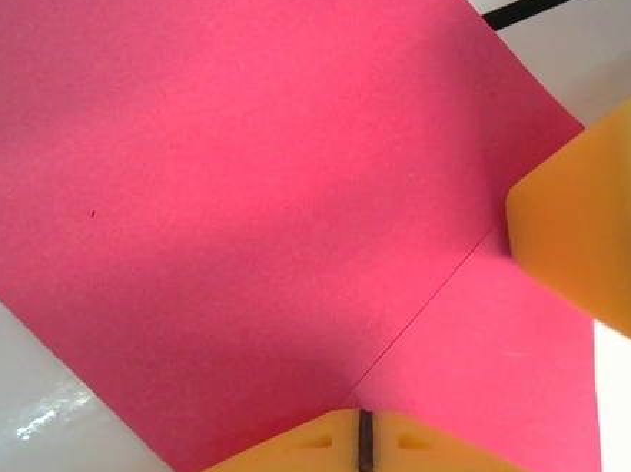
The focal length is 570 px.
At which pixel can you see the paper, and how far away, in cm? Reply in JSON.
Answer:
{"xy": [218, 148], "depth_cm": 9.8}

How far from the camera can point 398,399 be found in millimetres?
98

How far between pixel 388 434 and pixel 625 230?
4.3 cm

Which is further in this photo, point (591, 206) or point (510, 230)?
point (510, 230)

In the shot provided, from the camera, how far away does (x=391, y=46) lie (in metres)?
0.104

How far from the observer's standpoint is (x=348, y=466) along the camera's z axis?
0.072m

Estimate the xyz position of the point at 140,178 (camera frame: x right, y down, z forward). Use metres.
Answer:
(-0.029, -0.010, 0.095)

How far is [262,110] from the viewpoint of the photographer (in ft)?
0.326

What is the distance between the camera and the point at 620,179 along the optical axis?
69 millimetres

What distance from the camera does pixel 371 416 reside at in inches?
3.43

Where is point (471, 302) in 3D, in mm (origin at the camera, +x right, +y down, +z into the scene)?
(28, 12, 101)

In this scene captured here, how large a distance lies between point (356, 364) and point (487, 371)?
0.024 m

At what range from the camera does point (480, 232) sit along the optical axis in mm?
103

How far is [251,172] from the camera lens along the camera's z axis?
98 millimetres

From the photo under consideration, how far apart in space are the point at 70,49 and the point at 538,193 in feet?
0.264

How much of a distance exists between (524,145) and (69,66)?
0.082 meters
